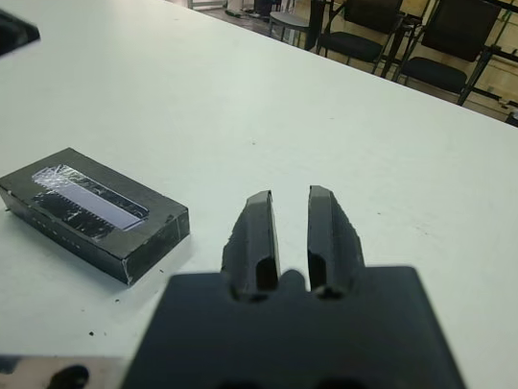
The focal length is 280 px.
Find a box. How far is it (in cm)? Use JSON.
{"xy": [117, 224], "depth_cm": 17.6}
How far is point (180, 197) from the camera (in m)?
0.23
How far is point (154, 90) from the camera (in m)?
0.36
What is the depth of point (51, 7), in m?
0.54
